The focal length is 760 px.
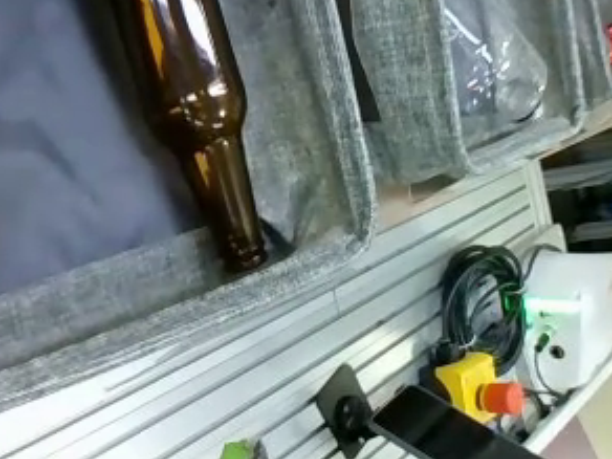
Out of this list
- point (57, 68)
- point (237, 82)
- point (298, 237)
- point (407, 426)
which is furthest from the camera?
point (407, 426)

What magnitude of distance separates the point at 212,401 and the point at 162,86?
31.6cm

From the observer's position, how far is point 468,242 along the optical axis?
36.85 inches

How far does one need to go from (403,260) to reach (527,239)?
1.006 feet

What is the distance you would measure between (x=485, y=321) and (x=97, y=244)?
63.7cm

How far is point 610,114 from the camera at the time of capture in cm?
86.7

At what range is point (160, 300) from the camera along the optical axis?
0.400 meters

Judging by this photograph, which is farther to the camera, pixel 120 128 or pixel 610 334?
pixel 610 334

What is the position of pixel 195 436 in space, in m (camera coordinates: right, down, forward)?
(-0.090, 0.168, 0.597)

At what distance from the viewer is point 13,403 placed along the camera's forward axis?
0.262 m

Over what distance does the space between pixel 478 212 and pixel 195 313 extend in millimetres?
681

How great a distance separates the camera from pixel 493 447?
2.123 feet

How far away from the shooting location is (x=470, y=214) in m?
0.949

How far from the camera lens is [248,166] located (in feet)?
1.412

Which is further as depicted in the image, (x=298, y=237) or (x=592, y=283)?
(x=592, y=283)

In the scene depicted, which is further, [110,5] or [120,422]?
[120,422]

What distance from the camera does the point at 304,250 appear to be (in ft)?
1.359

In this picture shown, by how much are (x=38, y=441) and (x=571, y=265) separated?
73.1cm

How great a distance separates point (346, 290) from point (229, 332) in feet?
0.529

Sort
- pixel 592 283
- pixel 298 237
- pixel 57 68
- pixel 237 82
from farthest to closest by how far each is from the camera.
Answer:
pixel 592 283 → pixel 298 237 → pixel 237 82 → pixel 57 68

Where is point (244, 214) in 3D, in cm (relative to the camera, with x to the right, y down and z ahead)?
(-3.5, -0.8, 42.3)

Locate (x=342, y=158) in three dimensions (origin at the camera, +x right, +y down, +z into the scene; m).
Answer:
(0.021, -0.041, 0.439)

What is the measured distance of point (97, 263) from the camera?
377mm
